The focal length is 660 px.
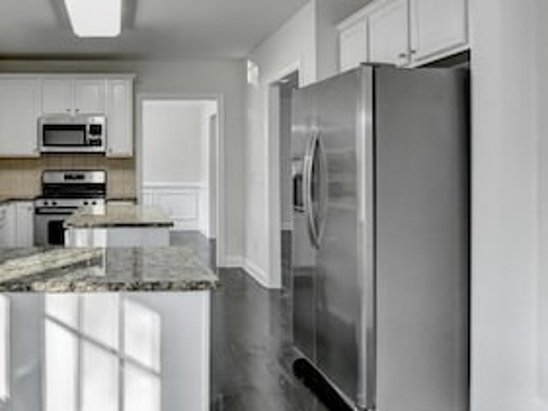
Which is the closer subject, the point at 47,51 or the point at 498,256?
the point at 498,256

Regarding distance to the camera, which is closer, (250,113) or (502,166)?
(502,166)

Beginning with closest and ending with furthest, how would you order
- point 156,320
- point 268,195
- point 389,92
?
1. point 156,320
2. point 389,92
3. point 268,195

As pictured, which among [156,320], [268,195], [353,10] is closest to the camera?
[156,320]

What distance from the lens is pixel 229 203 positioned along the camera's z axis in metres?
7.57

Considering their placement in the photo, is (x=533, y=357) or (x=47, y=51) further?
(x=47, y=51)

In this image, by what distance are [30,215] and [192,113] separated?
18.3 ft

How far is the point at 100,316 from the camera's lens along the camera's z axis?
6.57 ft

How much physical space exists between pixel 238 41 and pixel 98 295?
480 centimetres

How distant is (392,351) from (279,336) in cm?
159

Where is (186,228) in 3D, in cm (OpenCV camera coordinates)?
(-155, 40, 1140)

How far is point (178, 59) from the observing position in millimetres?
7299

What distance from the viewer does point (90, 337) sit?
2.00 m

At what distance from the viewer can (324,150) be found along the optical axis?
12.0 feet

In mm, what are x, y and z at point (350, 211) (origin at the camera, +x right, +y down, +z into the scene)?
(357, 22, 3391)

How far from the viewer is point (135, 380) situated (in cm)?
204

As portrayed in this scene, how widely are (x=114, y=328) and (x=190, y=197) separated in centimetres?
945

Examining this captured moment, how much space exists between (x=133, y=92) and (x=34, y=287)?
213 inches

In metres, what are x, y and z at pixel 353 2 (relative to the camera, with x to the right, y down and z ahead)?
(0.57, -1.50, 4.92)

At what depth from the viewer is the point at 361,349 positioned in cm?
333

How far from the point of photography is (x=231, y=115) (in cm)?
756

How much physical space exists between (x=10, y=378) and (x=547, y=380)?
241cm

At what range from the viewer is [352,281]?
11.2ft
